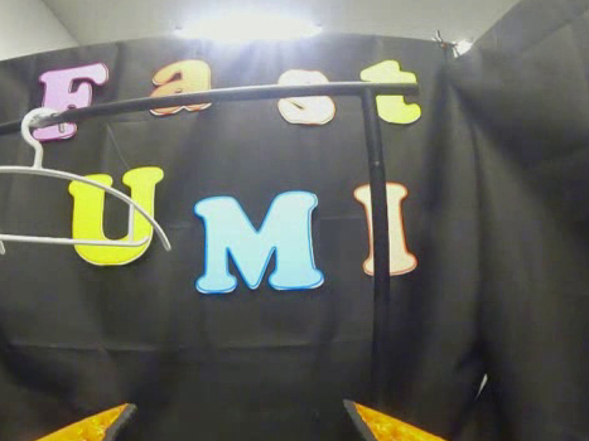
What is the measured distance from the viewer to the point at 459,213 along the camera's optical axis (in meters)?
1.03

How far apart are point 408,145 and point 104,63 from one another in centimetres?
104.6

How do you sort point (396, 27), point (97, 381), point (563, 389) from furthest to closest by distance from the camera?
1. point (396, 27)
2. point (97, 381)
3. point (563, 389)

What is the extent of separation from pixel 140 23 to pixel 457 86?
2.57 m

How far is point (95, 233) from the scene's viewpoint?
1009 millimetres

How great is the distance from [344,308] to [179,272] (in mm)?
435

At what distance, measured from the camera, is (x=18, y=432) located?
781 mm

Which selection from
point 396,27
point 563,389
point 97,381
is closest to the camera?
point 563,389

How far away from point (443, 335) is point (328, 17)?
2.69m

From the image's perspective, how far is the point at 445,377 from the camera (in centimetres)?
94.7

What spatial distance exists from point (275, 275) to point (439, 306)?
0.44 m

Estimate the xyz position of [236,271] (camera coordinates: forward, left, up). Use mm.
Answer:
(1009, 146, -147)

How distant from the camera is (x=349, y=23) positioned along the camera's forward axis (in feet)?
9.05

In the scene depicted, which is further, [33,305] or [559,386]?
[33,305]

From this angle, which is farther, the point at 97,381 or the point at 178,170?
the point at 178,170

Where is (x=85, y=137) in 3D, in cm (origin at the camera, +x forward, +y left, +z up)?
(110.7, 63.8, 30.0)

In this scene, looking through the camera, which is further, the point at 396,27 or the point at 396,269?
the point at 396,27

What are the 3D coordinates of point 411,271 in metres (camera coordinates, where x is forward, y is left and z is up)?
(1.051, -0.319, -0.152)

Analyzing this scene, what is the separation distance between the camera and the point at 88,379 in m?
0.87

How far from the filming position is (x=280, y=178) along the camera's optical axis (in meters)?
1.10

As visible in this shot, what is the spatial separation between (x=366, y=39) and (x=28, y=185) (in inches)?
49.16

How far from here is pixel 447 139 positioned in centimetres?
112.5

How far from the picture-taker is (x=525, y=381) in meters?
0.72
